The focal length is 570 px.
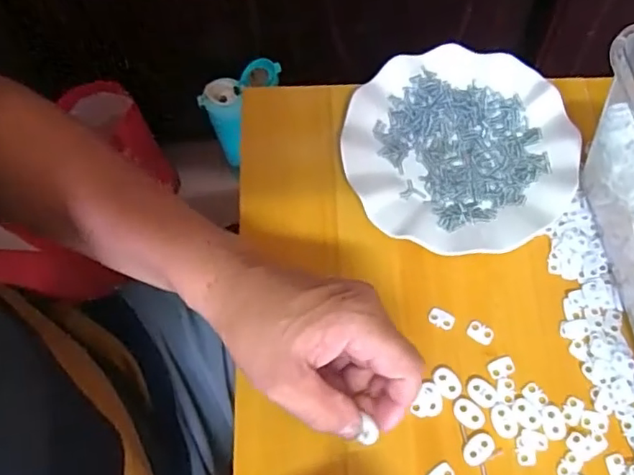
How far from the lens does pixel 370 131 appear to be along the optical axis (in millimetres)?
462

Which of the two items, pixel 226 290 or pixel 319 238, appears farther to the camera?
pixel 319 238

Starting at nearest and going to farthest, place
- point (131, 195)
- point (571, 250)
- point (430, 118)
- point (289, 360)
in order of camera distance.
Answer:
point (289, 360)
point (131, 195)
point (571, 250)
point (430, 118)

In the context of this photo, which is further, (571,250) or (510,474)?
(571,250)

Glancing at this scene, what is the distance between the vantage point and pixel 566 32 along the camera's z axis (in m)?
0.78

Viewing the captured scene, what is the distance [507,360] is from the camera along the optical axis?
392 millimetres

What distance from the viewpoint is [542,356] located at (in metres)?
0.39

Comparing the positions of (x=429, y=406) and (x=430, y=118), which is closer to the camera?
(x=429, y=406)

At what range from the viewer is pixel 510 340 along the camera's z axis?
40.0 centimetres

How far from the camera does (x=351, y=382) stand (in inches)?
13.95

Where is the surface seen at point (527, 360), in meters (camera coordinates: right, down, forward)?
(0.150, 0.088, 0.392)

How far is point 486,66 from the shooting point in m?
0.48

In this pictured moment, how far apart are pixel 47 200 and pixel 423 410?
26.5cm

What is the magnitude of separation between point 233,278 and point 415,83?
246 mm

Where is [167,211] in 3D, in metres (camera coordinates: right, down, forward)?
(-0.087, -0.015, 0.358)

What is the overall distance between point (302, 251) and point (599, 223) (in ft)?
0.76

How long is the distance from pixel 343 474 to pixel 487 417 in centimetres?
10.3

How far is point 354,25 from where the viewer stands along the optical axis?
84.3 centimetres

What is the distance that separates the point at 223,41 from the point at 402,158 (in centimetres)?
49.4

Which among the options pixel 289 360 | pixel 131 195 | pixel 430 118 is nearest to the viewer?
pixel 289 360

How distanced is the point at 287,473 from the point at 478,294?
7.17 inches

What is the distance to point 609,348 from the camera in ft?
1.26

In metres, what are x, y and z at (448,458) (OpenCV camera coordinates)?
(0.087, 0.147, 0.370)
